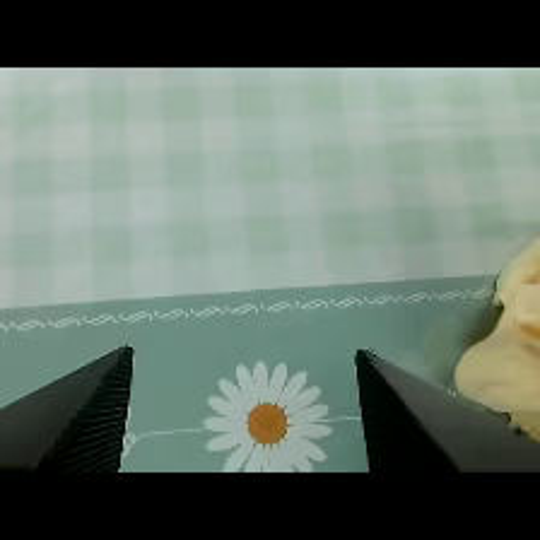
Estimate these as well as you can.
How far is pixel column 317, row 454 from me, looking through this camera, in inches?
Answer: roughly 21.2 inches
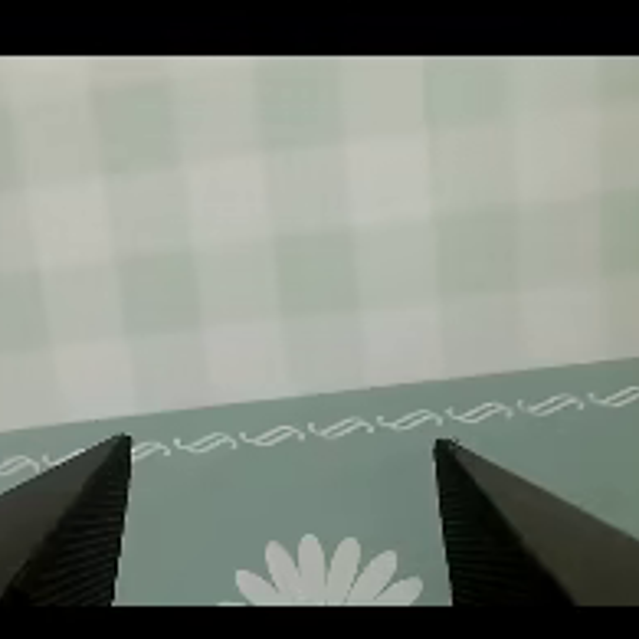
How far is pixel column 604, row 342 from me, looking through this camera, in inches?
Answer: roughly 15.4 inches
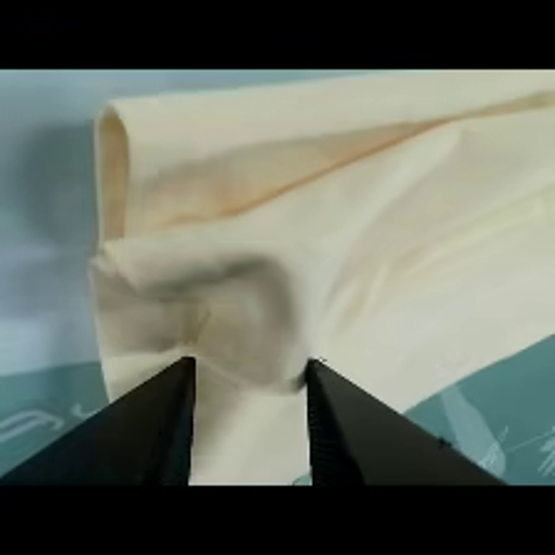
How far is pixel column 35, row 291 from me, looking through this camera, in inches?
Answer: roughly 6.3 inches
